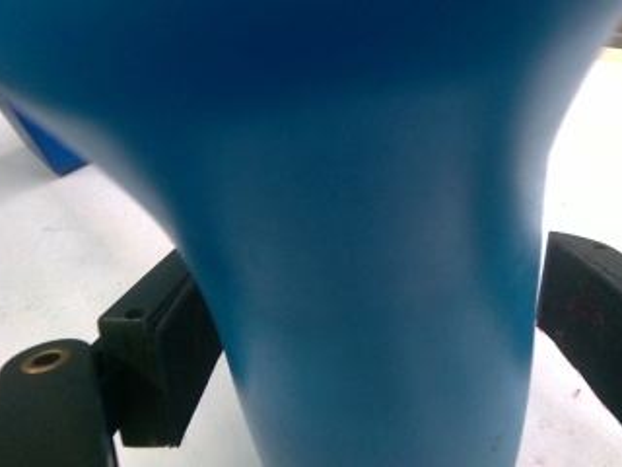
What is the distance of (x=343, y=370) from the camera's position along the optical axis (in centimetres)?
6.4

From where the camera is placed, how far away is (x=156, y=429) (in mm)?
72

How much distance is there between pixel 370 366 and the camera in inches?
2.46

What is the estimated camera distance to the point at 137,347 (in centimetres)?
6.7

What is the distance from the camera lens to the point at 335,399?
0.067m

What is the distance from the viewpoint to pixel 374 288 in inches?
2.19

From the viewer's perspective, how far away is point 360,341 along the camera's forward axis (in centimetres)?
6.0

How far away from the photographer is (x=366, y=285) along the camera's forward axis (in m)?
0.056

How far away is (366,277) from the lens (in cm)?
5.5
